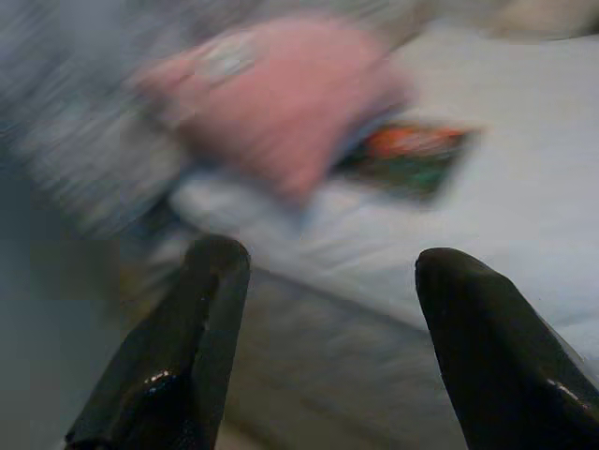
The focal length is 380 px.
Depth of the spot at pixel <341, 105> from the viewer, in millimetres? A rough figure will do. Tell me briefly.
Roughly 503 mm.
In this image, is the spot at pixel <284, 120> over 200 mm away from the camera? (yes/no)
yes
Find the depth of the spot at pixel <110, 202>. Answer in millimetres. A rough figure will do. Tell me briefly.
452 mm.
